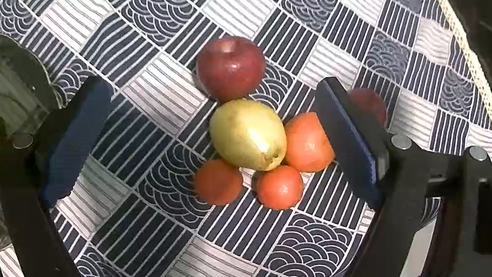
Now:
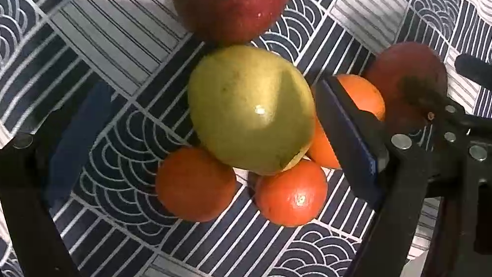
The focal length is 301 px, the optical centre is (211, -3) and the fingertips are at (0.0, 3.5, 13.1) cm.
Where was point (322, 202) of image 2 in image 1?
[300, 192]
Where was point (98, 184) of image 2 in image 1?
[156, 189]
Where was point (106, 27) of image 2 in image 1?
[156, 95]
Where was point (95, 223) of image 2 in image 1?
[154, 215]
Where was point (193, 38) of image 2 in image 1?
[210, 99]
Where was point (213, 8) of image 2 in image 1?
[221, 79]
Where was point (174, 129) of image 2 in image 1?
[202, 154]
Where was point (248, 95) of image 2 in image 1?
[244, 123]
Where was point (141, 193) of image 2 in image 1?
[183, 195]
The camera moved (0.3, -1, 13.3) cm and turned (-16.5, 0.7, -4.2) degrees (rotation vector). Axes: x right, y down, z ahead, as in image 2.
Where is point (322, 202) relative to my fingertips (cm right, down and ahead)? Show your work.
Match in image 1: (300, 192)
Lens distortion: noticeable, but triangulation still works here
Without the rotation = (300, 192) rotated by (16.5, -0.7, 4.2) degrees = (275, 90)
Shift in y = 90 − 202 = -112 px
Pixels from centre = 90 − (-3) = 93 px
Depth = (focal length × move down − pixels from centre × move ahead) / shift = (301 × (-1) − 93 × 13.3) / (-112) = (-301 − 1236.9) / (-112) = -1537.9 / (-112) = 13.7 cm
Right of the camera ≈ 6.6 cm
Down from the camera ≈ 12.0 cm
Offset = (right, down, depth) − fingertips = (6.6, 12.0, 13.7) − (0.0, 3.5, 13.1) = (6.6, 8.5, 0.6) cm
Would closing now pinch that exact spot? no
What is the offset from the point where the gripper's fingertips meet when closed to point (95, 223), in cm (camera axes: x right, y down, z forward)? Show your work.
Match in image 1: (154, 215)
Lens distortion: noticeable, but triangulation still works here
Without the rotation = (154, 215) rotated by (16.5, -0.7, 4.2) degrees = (148, 100)
Shift in y = 100 − 223 = -123 px
Pixels from centre = 100 − (-3) = 103 px
Depth = (focal length × move down − pixels from centre × move ahead) / shift = (301 × (-1) − 103 × 13.3) / (-123) = (-301 − 1369.9) / (-123) = -1670.9 / (-123) = 13.6 cm
Right of the camera ≈ -7.1 cm
Down from the camera ≈ 13.9 cm
Offset = (right, down, depth) − fingertips = (-7.1, 13.9, 13.6) − (0.0, 3.5, 13.1) = (-7.1, 10.4, 0.5) cm
Would closing now pinch that exact spot? no
